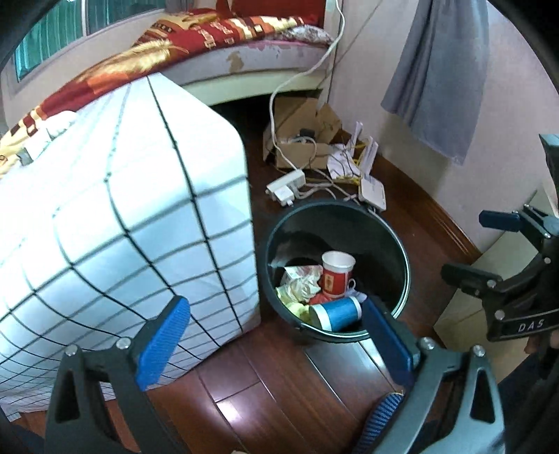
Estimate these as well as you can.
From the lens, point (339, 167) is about 77.4 centimeters away.
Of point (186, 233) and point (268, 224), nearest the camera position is point (186, 233).
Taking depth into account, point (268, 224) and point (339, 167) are 38.6 centimeters apart.
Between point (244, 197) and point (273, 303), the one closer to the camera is point (244, 197).
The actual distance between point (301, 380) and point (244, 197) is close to 43.5 centimeters.
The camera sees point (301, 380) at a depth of 39.6 centimeters.
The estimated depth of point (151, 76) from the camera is 34.4 centimeters.
